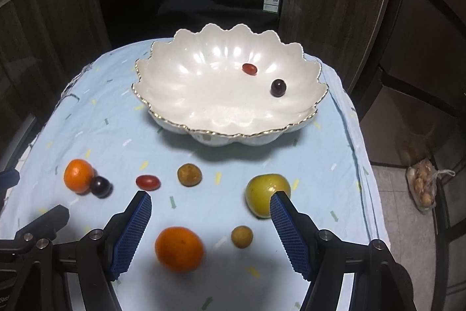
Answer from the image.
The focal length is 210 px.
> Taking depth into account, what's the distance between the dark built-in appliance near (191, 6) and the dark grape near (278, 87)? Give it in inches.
approx. 15.9 inches
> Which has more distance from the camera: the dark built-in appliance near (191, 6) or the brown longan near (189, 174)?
the dark built-in appliance
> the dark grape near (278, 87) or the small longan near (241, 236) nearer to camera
the small longan
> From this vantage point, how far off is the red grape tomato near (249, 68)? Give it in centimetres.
approx. 34.7 centimetres
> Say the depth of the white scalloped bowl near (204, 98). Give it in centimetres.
approx. 31.8 centimetres
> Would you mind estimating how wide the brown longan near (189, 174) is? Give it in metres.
approx. 0.028 metres
